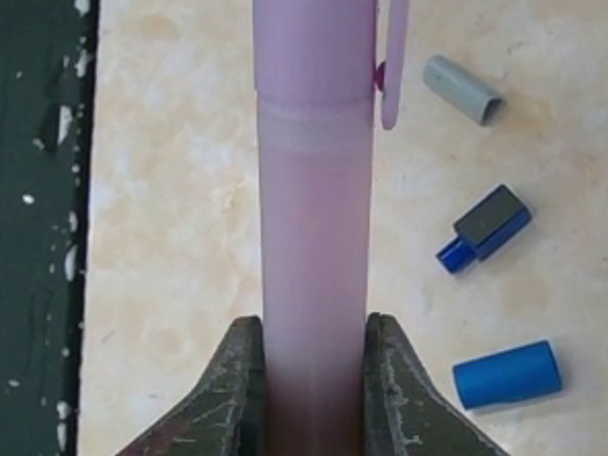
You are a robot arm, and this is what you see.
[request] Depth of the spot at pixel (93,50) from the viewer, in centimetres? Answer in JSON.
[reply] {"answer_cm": 40.0}
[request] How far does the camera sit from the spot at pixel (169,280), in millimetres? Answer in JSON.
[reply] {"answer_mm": 341}
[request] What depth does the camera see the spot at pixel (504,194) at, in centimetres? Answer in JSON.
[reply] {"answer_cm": 29.2}
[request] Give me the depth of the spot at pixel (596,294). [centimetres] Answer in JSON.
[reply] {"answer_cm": 28.1}
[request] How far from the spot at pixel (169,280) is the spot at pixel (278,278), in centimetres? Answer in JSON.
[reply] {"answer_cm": 23.1}
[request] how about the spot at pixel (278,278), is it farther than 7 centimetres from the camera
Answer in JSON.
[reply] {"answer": true}
